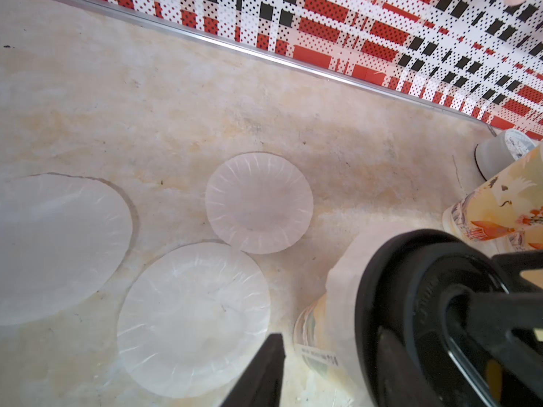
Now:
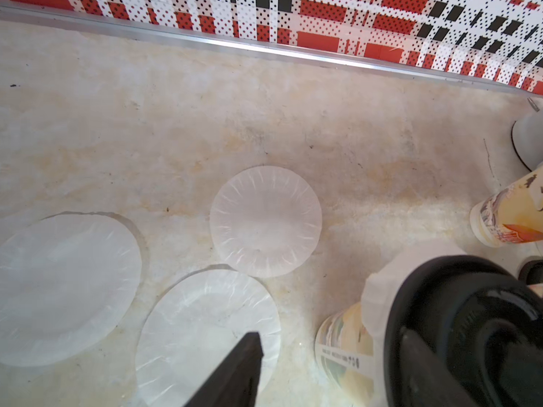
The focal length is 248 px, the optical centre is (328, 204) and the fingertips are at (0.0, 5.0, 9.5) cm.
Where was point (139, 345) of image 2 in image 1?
[122, 311]
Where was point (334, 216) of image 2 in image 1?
[323, 206]
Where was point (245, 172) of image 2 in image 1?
[242, 156]
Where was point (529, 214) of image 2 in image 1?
[492, 210]
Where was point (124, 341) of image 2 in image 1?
[105, 306]
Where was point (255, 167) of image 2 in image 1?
[251, 153]
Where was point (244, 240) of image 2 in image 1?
[237, 218]
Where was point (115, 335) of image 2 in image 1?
[95, 300]
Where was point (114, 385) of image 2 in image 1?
[90, 352]
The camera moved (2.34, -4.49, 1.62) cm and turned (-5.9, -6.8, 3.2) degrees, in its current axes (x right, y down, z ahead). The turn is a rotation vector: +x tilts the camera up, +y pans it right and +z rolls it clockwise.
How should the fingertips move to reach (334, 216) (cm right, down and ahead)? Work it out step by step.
In image 1: (323, 206)
Lens distortion: small
Without the rotation = (323, 206) rotated by (5.9, 6.8, -3.2) degrees = (352, 180)
Shift in y = 180 - 216 = -36 px
Pixels from centre = 180 - 204 = -24 px
Depth = (focal length * move down - pixels from centre * move ahead) / shift = (248 * (-4.49) - (-24) * 1.62) / (-36) = (-1113.52 - (-38.88)) / (-36) = -1074.64 / (-36) = 29.9 cm
Right of the camera = (x - centre x) * depth / focal length = (334 - 328) * 29.9 / 248 = 0.7 cm
Down from the camera = (y - centre y) * depth / focal length = (216 - 204) * 29.9 / 248 = 1.4 cm
From the fingertips = (right, down, depth) - fingertips = (0.7, 1.4, 29.9) - (0.0, 5.0, 9.5) = (0.7, -3.6, 20.4) cm
If I closed now, would that point be between the fingertips? no
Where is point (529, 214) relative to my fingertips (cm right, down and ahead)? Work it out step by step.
In image 1: (492, 210)
Lens distortion: small
Without the rotation = (492, 210) rotated by (5.9, 6.8, -3.2) degrees = (538, 173)
Shift in y = 173 - 214 = -41 px
Pixels from centre = 173 - 204 = -31 px
Depth = (focal length * move down - pixels from centre * move ahead) / shift = (248 * (-4.49) - (-31) * 1.62) / (-41) = (-1113.52 - (-50.22)) / (-41) = -1063.3 / (-41) = 25.9 cm
Right of the camera = (x - centre x) * depth / focal length = (529 - 328) * 25.9 / 248 = 21.0 cm
Down from the camera = (y - centre y) * depth / focal length = (214 - 204) * 25.9 / 248 = 1.0 cm
From the fingertips = (right, down, depth) - fingertips = (21.0, 1.0, 25.9) - (0.0, 5.0, 9.5) = (21.0, -4.0, 16.4) cm
If I closed now, would that point be between the fingertips? no
